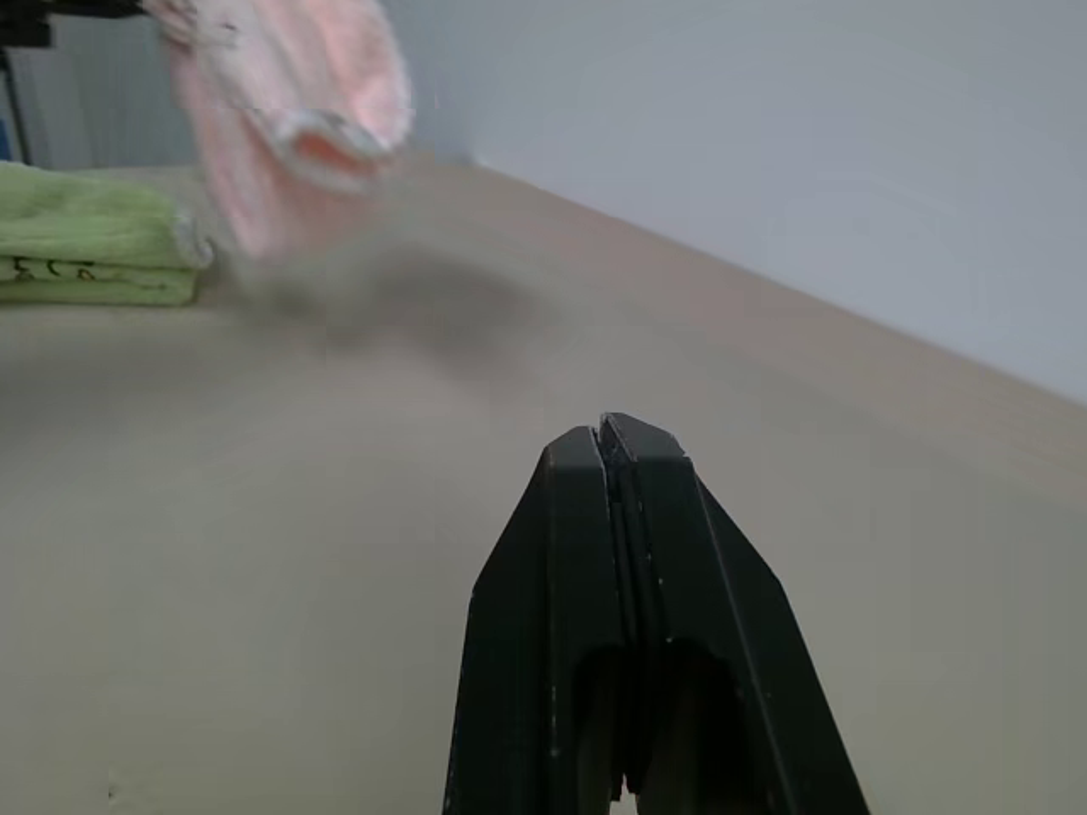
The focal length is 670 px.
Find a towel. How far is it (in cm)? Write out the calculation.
Location: (292, 85)
Edge pixels: (198, 136), (403, 63)
Span in the image = sqrt((403 - 198)^2 + (136 - 63)^2) = 218 px
Real span: about 9.9 cm
Distance = focal length * real span / span in the image = 670 * 9.9 / 218 = 30.4 cm
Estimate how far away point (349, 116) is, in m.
0.293
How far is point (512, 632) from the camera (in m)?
0.060
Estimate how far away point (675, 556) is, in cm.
6.4
